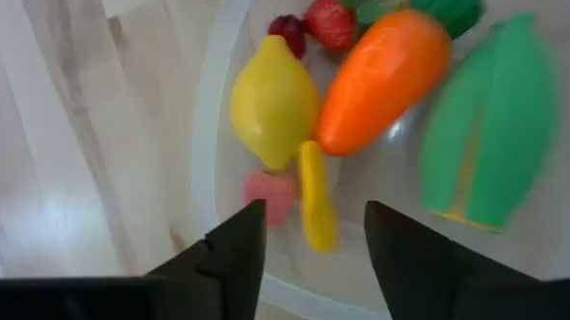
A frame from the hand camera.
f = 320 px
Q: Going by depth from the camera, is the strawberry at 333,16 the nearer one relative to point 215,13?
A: yes
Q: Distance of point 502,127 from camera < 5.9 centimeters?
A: no
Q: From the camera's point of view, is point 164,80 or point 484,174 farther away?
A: point 164,80
